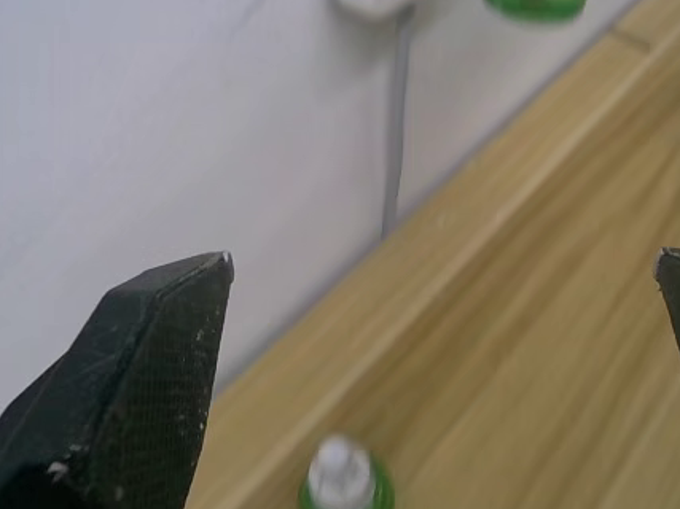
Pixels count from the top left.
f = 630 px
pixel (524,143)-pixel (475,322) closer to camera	pixel (475,322)
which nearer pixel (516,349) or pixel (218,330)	pixel (218,330)
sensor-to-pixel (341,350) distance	385 mm
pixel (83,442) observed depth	61 mm
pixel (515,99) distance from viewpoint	491 mm
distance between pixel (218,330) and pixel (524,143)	413 mm
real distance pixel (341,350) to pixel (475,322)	84 mm
